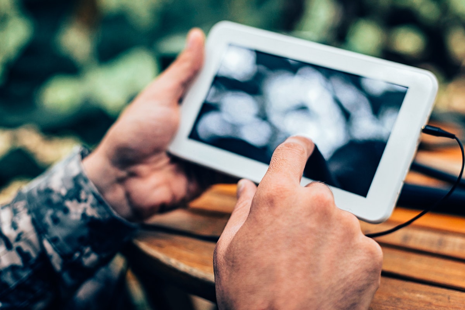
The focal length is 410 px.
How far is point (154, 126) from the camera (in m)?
0.355
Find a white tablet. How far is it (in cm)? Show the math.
Location: (310, 107)
Opposite edges: (191, 88), (418, 138)
Size in pixels = sqrt((418 - 191)**2 + (138 - 88)**2) = 232 px
True size ~ 18.9 cm
Distance = focal length * true size / size in pixels = 410 * 18.9 / 232 = 33.4 cm
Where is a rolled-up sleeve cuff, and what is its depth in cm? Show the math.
Location: (74, 219)
Opposite edges: (52, 167), (96, 267)
Size in pixels = sqrt((96 - 52)**2 + (267 - 167)**2) = 109 px
True size ~ 8.7 cm
Distance = focal length * true size / size in pixels = 410 * 8.7 / 109 = 32.7 cm
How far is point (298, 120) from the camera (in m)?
0.328
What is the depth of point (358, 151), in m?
0.305
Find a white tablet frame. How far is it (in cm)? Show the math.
Location: (322, 58)
Opposite edges: (192, 84), (417, 136)
Size in pixels = sqrt((417 - 192)**2 + (136 - 84)**2) = 231 px
True size ~ 18.4 cm
Distance = focal length * true size / size in pixels = 410 * 18.4 / 231 = 32.7 cm
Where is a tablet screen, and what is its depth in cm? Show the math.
Location: (300, 109)
Opposite edges: (207, 93), (388, 135)
Size in pixels = sqrt((388 - 207)**2 + (135 - 93)**2) = 186 px
True size ~ 15.1 cm
Distance = focal length * true size / size in pixels = 410 * 15.1 / 186 = 33.3 cm
